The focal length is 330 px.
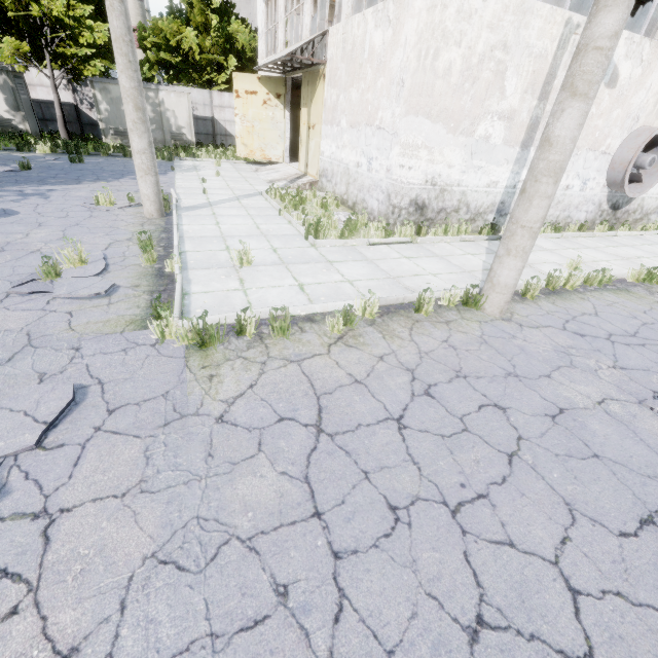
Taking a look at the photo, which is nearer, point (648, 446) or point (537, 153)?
point (648, 446)

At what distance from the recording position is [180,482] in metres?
2.67

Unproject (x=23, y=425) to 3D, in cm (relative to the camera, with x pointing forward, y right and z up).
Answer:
(292, -271, -85)

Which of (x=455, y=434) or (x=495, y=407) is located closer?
(x=455, y=434)

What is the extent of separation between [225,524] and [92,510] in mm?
991

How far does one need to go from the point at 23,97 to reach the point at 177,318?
2504cm

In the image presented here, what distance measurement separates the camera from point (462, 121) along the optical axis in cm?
843

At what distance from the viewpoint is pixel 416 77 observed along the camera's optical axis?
782 cm

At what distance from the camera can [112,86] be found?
19.5m

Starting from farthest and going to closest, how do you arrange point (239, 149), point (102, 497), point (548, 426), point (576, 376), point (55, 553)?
point (239, 149), point (576, 376), point (548, 426), point (102, 497), point (55, 553)

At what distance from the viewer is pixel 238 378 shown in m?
3.77

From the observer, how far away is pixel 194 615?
1.98 m

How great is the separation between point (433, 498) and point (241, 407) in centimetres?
199

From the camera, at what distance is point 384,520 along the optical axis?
256cm

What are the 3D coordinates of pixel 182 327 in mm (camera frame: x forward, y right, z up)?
(4082, -1818, 19)

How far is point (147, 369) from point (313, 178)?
1311cm

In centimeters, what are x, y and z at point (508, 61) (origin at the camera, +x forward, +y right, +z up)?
(805, 439, 655)

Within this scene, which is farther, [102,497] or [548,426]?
[548,426]

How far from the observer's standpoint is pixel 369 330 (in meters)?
4.94

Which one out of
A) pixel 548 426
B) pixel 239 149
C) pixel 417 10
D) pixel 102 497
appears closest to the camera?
pixel 102 497

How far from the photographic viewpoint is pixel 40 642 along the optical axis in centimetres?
182

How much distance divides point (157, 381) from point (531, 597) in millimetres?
3736

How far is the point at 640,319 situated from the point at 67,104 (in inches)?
1248
